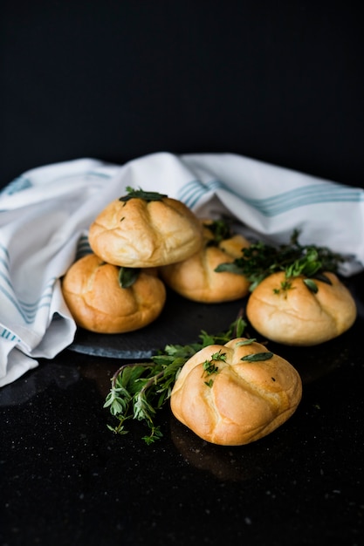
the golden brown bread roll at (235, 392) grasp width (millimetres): 93
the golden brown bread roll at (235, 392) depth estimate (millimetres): 636
